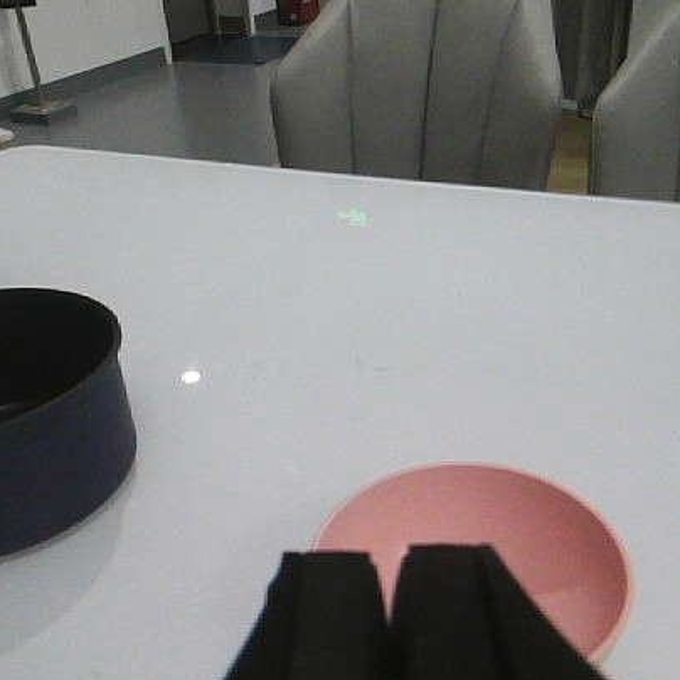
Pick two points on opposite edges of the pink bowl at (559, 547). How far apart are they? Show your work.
Physical span ≈ 13.0 cm
Opposite edges: (343, 505), (631, 587)
Span in pixels = √((631 − 343)² + (587 − 505)²) = 299 px
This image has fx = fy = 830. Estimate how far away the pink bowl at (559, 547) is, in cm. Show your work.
Distance = focal length × physical span ÷ span in pixels = 830 × 13.0 ÷ 299 = 36.1 cm
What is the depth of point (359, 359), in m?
0.610
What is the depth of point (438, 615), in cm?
9.9
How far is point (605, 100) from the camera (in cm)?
115.2
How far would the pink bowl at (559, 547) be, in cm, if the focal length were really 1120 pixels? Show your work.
Distance = focal length × physical span ÷ span in pixels = 1120 × 13.0 ÷ 299 = 48.7 cm
